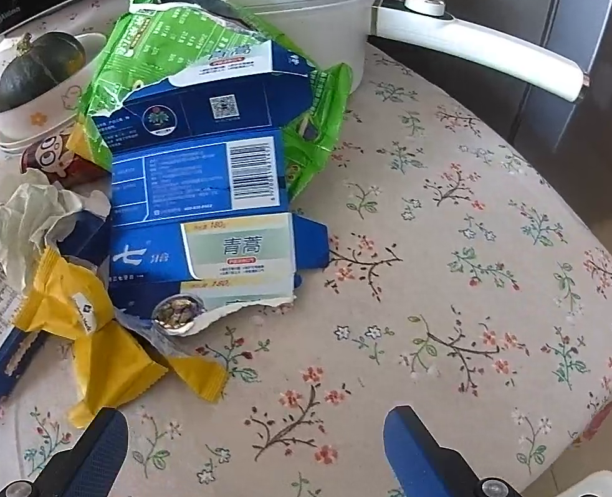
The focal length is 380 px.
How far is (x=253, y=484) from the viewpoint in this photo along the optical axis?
0.544 ft

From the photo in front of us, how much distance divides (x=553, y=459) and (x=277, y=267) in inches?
8.31

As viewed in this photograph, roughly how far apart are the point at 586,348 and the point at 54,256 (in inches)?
13.78

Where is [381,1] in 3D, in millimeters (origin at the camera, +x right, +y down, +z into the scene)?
(74, -226, 292)

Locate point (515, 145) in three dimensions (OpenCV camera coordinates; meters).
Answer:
(0.289, -0.151, 0.462)

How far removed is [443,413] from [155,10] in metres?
0.314

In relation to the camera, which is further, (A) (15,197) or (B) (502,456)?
(A) (15,197)

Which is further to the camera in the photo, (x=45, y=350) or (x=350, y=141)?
(x=350, y=141)

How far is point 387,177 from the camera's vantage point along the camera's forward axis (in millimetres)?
298

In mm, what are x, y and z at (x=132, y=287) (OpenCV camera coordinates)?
(-113, 23, 232)

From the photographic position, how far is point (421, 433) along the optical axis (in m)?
0.095

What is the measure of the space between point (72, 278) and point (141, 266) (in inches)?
2.50

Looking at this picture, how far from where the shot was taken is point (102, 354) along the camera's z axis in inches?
6.54

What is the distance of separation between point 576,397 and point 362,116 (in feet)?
0.959

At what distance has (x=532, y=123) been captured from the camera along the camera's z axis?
416 millimetres

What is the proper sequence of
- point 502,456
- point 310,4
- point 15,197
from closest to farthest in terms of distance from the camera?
point 502,456 → point 15,197 → point 310,4

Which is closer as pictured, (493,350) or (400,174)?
(493,350)

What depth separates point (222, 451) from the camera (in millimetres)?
176

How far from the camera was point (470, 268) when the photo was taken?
247mm

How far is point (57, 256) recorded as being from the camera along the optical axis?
7.49 inches

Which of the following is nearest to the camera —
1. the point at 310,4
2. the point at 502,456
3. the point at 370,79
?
the point at 502,456

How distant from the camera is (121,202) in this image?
242mm

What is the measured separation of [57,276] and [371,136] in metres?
0.272
